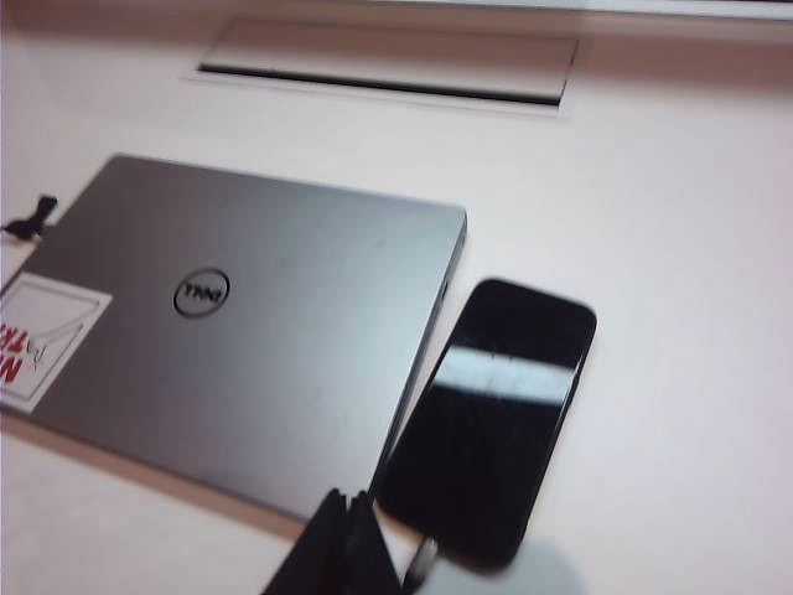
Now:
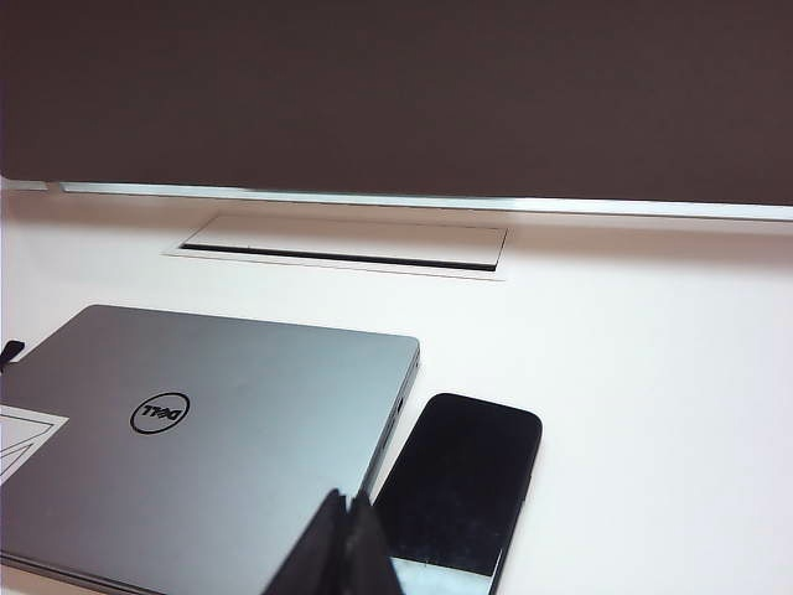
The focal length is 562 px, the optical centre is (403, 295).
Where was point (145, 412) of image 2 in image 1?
[187, 292]
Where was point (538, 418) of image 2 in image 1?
[592, 311]
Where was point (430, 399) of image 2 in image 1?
[477, 285]
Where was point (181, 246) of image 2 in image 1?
[198, 67]
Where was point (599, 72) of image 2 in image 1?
out of view
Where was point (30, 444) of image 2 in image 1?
[81, 324]
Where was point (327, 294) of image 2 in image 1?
[364, 138]
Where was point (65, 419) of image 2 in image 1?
[109, 297]
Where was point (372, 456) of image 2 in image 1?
[415, 353]
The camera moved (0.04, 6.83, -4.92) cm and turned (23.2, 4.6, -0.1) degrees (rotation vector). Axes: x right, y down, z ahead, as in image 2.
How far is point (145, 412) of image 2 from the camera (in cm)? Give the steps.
Same point in image 1: (187, 292)
Lens distortion: small
Without the rotation = (187, 292) rotated by (-23.2, -4.6, 0.1) degrees = (111, 537)
Parallax in y = 537 - 412 = 125 px
Pixels from centre = 537 - 295 = 242 px
Depth = (focal length × move down - pixels from centre × move ahead) / parallax = (562 × 6.83 - 242 × (-4.92)) / 125 = (3838.46 - (-1190.64)) / 125 = 5029.1 / 125 = 40.2 cm
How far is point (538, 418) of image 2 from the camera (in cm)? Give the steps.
Same point in image 1: (592, 311)
Lens distortion: small
Without the rotation = (592, 311) rotated by (-23.2, -4.6, 0.1) degrees = (558, 552)
Parallax in y = 552 - 418 = 134 px
Pixels from centre = 552 - 295 = 257 px
Depth = (focal length × move down - pixels from centre × move ahead) / parallax = (562 × 6.83 - 257 × (-4.92)) / 134 = (3838.46 - (-1264.44)) / 134 = 5102.9 / 134 = 38.1 cm
